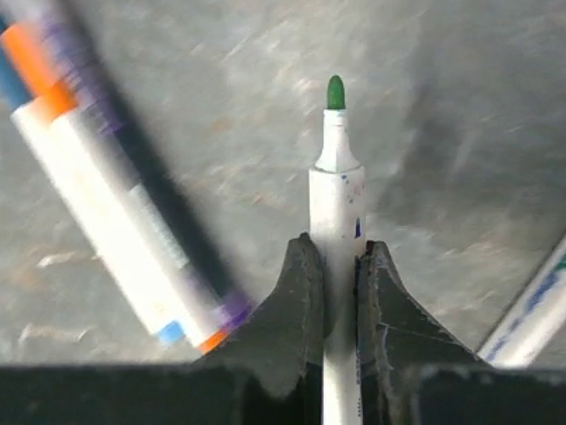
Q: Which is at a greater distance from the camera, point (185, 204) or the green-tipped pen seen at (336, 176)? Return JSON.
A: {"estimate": "point (185, 204)"}
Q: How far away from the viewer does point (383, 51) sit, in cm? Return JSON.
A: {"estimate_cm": 15.4}
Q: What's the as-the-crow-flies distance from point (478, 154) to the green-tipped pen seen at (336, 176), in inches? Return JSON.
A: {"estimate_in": 1.9}
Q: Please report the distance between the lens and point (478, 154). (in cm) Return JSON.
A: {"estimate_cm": 15.4}
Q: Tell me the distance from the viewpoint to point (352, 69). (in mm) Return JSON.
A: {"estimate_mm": 159}
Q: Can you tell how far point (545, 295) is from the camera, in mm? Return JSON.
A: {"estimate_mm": 153}
